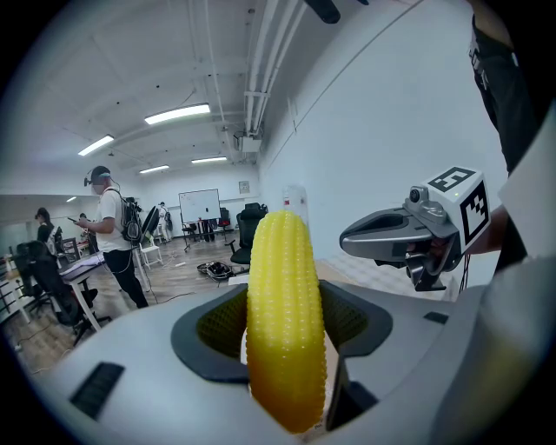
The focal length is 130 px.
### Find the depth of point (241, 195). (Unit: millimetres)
about 5459 millimetres

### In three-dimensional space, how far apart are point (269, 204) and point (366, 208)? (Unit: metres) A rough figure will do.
about 3.38 metres

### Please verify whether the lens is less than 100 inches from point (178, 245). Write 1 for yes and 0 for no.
0

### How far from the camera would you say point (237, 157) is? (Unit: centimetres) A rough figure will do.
about 500 centimetres

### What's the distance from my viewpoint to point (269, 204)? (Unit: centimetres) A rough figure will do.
about 408 centimetres

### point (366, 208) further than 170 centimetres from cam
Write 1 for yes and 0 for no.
0

